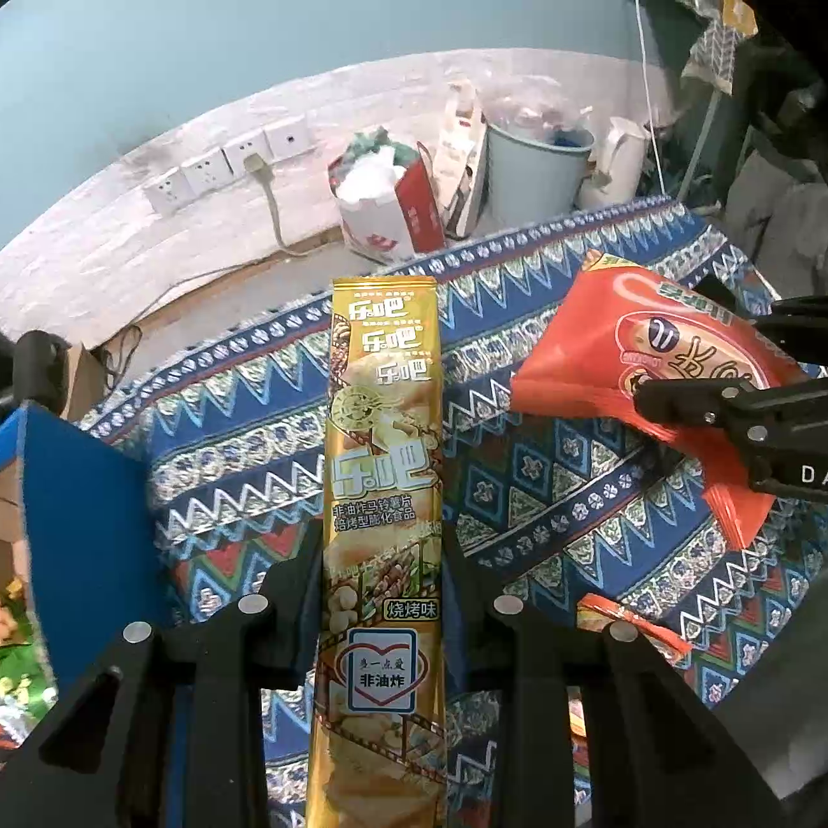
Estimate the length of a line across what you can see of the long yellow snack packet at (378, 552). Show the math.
Physical size ≈ 3.2 cm
Opposite edges: (324, 552), (440, 552)
Size in pixels = 440 − 324 = 116 px
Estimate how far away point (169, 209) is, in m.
0.606
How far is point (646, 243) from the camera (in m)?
0.286
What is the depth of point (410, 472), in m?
0.113
